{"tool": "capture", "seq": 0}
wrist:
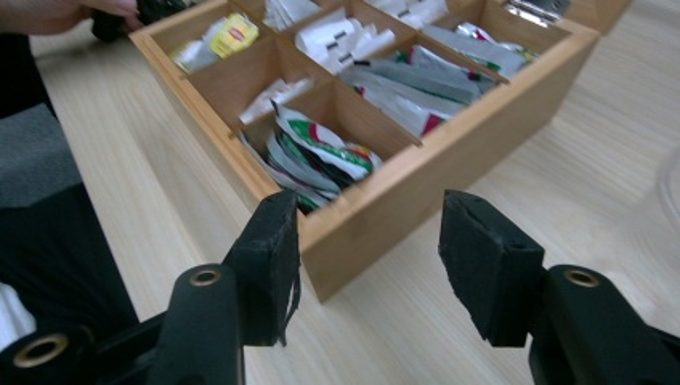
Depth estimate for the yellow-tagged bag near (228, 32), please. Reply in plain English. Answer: Roughly 247 mm from the viewpoint.
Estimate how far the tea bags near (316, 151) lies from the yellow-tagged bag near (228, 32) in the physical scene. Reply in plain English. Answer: Estimated: 139 mm.
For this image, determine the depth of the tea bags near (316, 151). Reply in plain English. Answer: Approximately 170 mm.
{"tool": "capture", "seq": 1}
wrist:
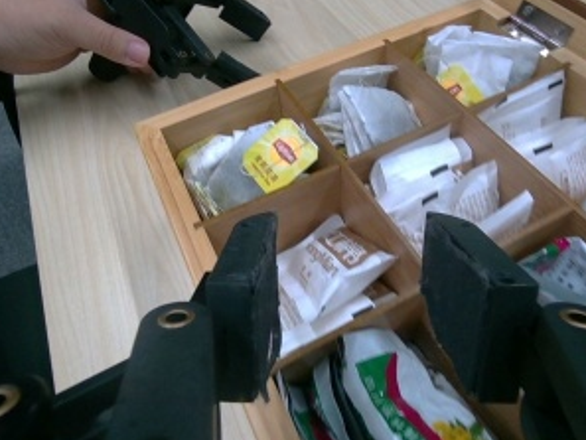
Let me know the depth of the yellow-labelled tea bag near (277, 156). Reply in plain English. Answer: About 204 mm from the camera.
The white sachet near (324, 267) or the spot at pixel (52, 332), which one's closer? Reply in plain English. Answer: Closer: the white sachet near (324, 267)
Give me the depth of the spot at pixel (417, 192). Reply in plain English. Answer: 192 mm, roughly.
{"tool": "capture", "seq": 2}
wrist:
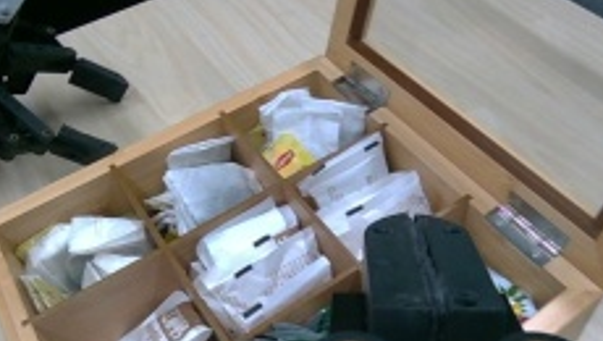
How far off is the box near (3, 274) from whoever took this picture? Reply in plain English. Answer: The camera is 290 mm from the box near (3, 274).
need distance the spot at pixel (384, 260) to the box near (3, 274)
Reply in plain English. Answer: It's about 255 mm.
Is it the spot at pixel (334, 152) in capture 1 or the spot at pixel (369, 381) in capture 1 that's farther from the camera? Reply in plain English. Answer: The farther one is the spot at pixel (334, 152) in capture 1.
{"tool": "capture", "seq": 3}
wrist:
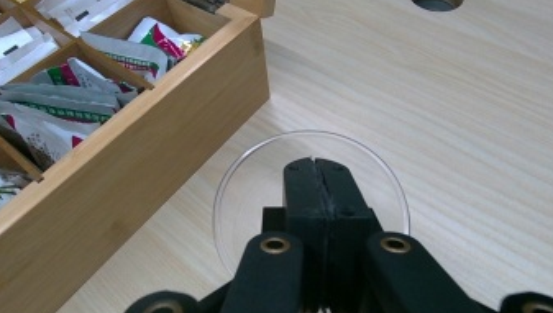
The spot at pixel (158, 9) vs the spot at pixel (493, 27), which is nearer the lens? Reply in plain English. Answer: The spot at pixel (158, 9) is nearer.
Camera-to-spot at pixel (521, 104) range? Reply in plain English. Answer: About 263 mm.
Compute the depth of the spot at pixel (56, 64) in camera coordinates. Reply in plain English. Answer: 213 mm from the camera.
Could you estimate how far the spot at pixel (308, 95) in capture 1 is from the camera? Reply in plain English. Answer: Roughly 247 mm from the viewpoint.
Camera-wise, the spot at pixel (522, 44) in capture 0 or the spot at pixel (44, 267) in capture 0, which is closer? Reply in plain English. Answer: Pretty sure it's the spot at pixel (522, 44) in capture 0.
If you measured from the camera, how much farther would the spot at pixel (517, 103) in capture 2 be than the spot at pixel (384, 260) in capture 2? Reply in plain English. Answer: It's 182 mm farther away.
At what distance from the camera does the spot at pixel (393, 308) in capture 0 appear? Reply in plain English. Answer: Approximately 201 mm.
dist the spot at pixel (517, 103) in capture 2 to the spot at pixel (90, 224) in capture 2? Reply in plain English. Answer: About 234 mm.
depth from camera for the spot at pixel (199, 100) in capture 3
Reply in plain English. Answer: It's about 213 mm away.
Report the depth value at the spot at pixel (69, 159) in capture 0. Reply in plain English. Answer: It's 1208 mm away.
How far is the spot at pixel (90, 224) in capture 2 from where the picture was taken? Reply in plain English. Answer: Around 320 mm.
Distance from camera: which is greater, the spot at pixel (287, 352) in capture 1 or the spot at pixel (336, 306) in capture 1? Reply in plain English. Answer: The spot at pixel (336, 306) in capture 1, by depth.
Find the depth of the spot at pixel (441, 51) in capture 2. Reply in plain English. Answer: 313 mm or so.
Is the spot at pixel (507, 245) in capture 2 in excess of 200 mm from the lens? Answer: Yes
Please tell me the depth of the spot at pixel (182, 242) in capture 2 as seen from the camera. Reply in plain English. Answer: That's 291 mm.
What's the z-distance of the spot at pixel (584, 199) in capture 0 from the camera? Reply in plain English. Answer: 232 mm, roughly.
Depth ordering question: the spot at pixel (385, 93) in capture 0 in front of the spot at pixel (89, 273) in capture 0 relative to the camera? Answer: Yes
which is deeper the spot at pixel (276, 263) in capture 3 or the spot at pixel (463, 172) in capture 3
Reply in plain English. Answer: Probably the spot at pixel (463, 172) in capture 3.
